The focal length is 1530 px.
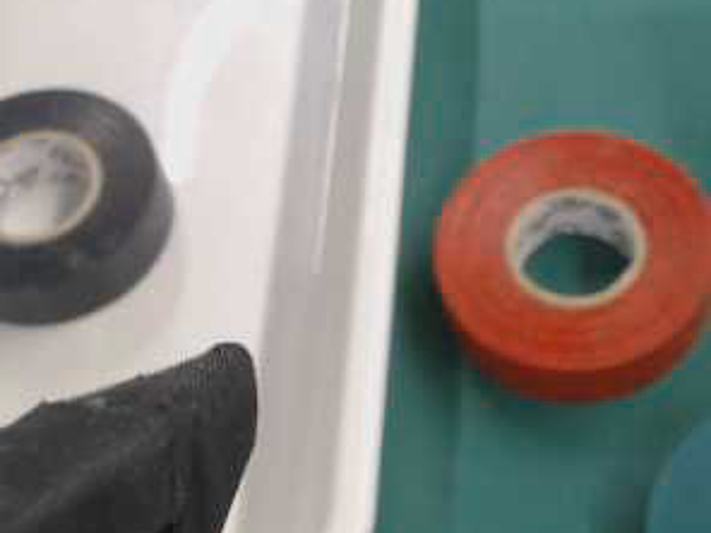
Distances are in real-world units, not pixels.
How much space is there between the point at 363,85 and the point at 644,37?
91mm

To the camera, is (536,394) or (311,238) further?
(311,238)

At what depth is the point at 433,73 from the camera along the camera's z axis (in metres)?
0.459

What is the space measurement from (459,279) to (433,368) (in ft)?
0.085

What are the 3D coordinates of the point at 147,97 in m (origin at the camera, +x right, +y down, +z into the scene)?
(-0.062, -0.051, 0.467)

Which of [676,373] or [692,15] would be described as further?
[692,15]

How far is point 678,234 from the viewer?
395mm

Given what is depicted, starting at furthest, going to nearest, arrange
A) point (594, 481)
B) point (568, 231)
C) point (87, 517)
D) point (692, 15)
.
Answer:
point (692, 15), point (568, 231), point (594, 481), point (87, 517)

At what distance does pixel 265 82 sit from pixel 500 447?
0.140 meters

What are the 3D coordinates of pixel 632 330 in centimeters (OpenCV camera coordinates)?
(7.0, 1.6, 38.2)

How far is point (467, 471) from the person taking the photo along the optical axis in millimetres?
388

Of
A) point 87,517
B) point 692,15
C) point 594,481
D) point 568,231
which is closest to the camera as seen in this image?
point 87,517

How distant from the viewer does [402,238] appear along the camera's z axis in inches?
16.91

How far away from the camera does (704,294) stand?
385 millimetres

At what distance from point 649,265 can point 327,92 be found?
11.9cm

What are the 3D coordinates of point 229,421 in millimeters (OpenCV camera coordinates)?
(-13, 16, 159)

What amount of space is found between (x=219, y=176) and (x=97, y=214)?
0.142 ft

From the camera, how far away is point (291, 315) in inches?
16.50

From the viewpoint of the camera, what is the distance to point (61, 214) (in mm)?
440

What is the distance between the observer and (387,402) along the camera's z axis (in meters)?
0.403

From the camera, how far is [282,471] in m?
0.394

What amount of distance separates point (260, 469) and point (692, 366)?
0.116 metres
